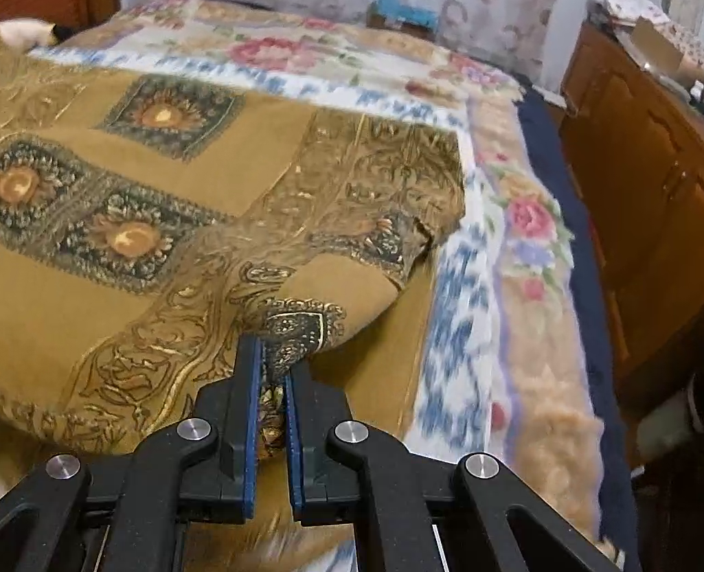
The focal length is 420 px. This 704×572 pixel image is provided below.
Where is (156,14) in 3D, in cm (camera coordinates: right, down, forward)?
(-60.6, -88.7, 106.6)

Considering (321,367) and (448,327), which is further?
(448,327)

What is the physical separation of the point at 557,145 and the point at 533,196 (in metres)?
0.348

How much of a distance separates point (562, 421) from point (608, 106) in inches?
58.99

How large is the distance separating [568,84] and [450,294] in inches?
83.76

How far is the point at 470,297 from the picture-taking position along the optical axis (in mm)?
261

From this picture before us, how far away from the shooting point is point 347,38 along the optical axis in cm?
118.1

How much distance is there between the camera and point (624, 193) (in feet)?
4.186

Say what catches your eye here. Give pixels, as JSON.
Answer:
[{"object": "wooden dresser", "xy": [678, 209]}, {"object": "scarf", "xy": [115, 209]}]

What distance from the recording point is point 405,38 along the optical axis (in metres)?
1.245

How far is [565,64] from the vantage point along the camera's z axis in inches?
69.50

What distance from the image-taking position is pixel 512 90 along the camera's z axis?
3.991 feet

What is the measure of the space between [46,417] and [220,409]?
87 mm

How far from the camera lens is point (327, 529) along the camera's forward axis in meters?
0.160

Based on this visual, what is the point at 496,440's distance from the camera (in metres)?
0.479

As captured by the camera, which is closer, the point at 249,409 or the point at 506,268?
the point at 249,409

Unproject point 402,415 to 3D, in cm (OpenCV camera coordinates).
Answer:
(2.5, 6.2, 19.6)

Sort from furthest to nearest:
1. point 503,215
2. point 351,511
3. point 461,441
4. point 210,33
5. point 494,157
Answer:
point 210,33 > point 494,157 > point 503,215 > point 461,441 > point 351,511
